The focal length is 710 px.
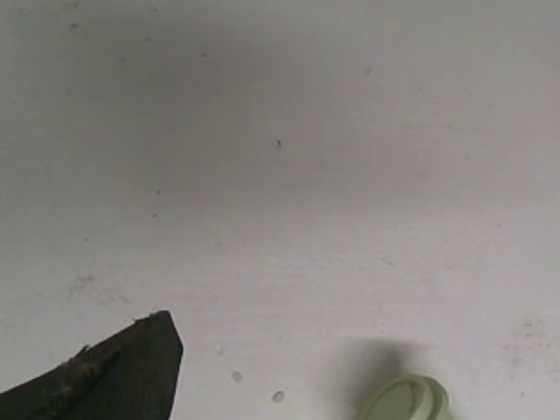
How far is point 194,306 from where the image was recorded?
24.9 centimetres

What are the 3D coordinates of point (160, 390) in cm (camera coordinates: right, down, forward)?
(-2.2, 3.4, 13.3)

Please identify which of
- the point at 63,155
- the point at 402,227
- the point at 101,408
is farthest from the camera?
the point at 402,227

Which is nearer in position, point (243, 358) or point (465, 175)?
point (243, 358)

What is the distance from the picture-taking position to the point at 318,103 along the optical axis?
26.2cm

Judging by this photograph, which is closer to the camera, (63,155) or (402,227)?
(63,155)

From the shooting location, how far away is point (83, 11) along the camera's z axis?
0.247m

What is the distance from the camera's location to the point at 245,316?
9.94 inches

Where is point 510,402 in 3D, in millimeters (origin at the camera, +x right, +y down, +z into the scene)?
(92, 77, 271)

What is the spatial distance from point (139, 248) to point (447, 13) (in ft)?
0.487

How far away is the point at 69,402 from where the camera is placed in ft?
0.312

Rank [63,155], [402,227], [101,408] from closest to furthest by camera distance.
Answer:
[101,408] → [63,155] → [402,227]

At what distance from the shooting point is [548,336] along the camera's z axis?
27.5 centimetres

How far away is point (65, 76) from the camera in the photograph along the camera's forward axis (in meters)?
0.245

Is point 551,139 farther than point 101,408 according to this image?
Yes

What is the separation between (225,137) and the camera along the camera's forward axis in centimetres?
25.4

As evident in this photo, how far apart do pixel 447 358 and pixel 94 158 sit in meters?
0.149

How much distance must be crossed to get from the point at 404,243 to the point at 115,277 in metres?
0.106

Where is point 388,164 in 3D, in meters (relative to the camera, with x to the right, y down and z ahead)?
(0.042, -0.017, 0.266)

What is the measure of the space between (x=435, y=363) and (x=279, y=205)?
0.281ft

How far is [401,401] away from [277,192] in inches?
3.39

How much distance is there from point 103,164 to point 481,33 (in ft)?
0.505

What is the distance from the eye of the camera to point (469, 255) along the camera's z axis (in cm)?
27.0
